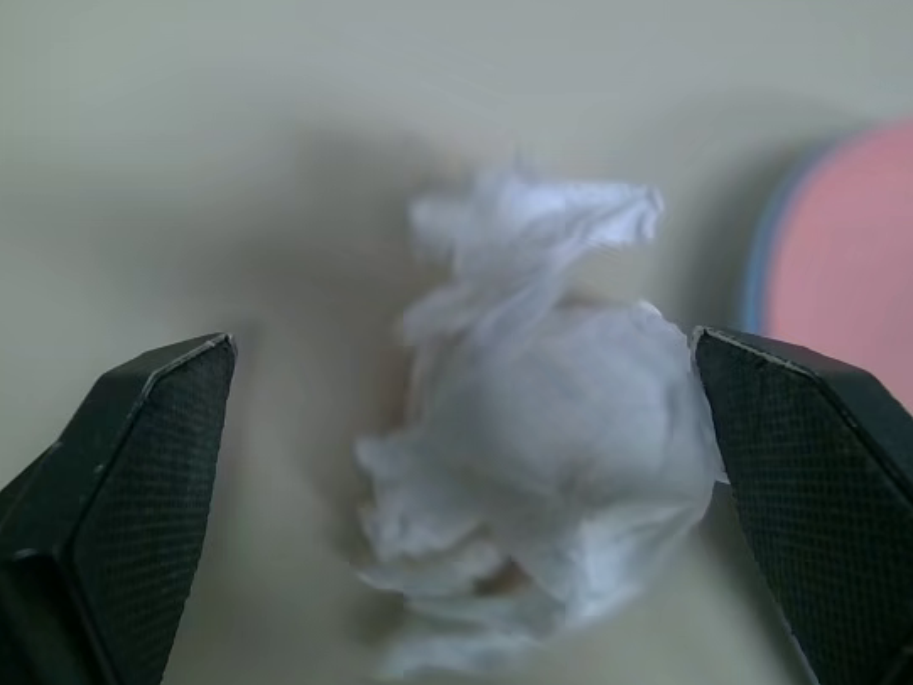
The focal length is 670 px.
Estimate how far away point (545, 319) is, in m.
0.10
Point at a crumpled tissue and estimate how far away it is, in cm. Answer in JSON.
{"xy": [539, 454], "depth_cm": 9.4}
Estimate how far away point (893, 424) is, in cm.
6.7
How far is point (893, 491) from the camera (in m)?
0.06
